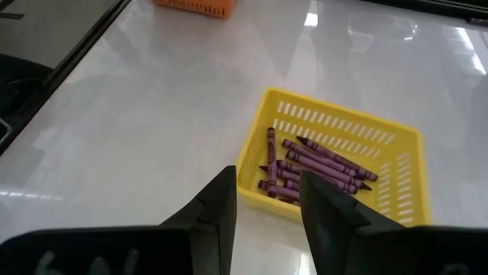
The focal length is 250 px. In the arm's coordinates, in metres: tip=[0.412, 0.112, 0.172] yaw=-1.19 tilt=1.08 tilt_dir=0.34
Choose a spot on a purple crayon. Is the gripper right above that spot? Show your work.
Purple crayon: at (363, 173)
Spot straight below the gripper: (245, 264)
Error right in the image ≈ 0.118 m
Error up in the image ≈ 0.082 m
Image right, in the arm's axes = (cos(yaw), sin(yaw)) = (cos(-1.19), sin(-1.19)) = (0.372, -0.928)
Image up, in the arm's axes = (-sin(yaw), cos(yaw)) = (0.928, 0.372)
Move = error right · image right + error up · image up = 0.118 · (0.372, -0.928) + 0.082 · (0.928, 0.372) = (0.120, -0.079) m
Goal = tip + move = (0.412, 0.112) + (0.120, -0.079) = (0.532, 0.033) m
Length of the move = √(0.120² + (-0.079)²) = 0.144 m
Lined up (within 0.02 m)? 0.144 ≥ 0.02, so no
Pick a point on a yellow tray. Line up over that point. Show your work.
Yellow tray: at (380, 143)
Spot straight below the gripper: (245, 264)
Error right in the image ≈ 0.132 m
Error up in the image ≈ 0.102 m
Image right, in the arm's axes = (cos(yaw), sin(yaw)) = (cos(-1.19), sin(-1.19)) = (0.372, -0.928)
Image up, in the arm's axes = (-sin(yaw), cos(yaw)) = (0.928, 0.372)
Move = error right · image right + error up · image up = 0.132 · (0.372, -0.928) + 0.102 · (0.928, 0.372) = (0.144, -0.085) m
Goal = tip + move = (0.412, 0.112) + (0.144, -0.085) = (0.556, 0.027) m
Length of the move = √(0.144² + (-0.085)²) = 0.167 m
Already lined up (within 0.02 m)? 0.167 ≥ 0.02, so no
